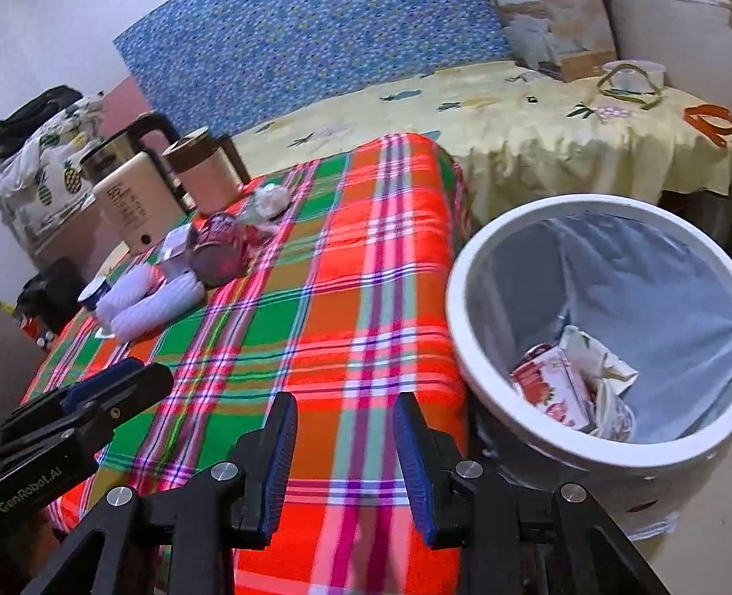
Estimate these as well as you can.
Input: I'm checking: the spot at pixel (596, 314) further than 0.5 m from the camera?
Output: No.
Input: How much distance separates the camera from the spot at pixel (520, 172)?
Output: 0.594 m.
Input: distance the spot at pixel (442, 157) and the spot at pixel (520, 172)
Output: 0.206 m.
